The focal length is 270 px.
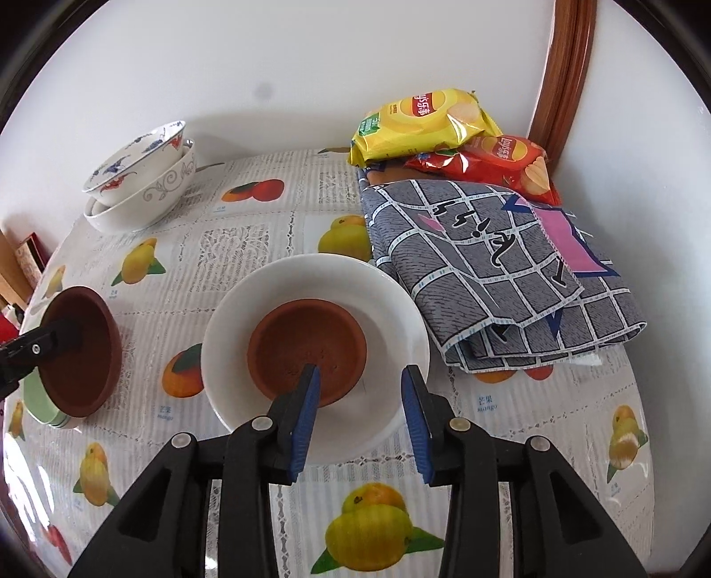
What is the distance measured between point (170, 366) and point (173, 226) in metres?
0.188

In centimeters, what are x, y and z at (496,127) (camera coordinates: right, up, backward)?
(15.0, 19.5, -23.2)

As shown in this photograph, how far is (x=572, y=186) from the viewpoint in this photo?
357 mm

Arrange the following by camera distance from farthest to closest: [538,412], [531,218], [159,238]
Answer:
[159,238], [531,218], [538,412]

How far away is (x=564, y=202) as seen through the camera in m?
0.389

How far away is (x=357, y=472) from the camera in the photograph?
5.92 inches

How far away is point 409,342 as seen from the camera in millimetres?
145

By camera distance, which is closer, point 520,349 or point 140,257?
point 520,349

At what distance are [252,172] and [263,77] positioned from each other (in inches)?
6.22

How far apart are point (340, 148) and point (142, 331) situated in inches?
14.68

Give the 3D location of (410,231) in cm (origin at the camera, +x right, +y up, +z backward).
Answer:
(3.5, 5.1, -18.9)

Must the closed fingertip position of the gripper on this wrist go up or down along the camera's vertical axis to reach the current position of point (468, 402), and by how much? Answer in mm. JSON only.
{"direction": "down", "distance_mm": 34}

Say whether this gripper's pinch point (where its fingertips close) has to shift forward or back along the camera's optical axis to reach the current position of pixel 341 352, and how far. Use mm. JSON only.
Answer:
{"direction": "forward", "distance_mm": 31}

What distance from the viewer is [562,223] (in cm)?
22.8

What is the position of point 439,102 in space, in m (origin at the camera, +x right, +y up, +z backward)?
(0.095, 0.244, -0.258)

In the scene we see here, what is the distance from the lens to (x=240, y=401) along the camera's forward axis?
0.417 ft

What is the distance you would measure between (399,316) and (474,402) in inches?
3.51

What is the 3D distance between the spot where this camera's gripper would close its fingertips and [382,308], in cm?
5.0

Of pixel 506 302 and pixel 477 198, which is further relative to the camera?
pixel 477 198

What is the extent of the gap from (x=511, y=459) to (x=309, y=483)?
0.431 feet

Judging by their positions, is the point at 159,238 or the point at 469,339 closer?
the point at 469,339

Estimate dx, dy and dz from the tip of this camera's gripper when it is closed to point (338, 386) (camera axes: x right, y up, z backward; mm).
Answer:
(-14, -10, -18)

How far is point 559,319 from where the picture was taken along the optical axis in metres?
0.191

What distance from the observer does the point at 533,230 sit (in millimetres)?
221

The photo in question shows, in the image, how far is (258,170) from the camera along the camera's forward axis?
0.346 m

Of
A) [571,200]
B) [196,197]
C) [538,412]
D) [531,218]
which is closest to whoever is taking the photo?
[538,412]

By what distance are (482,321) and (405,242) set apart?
7.8 centimetres
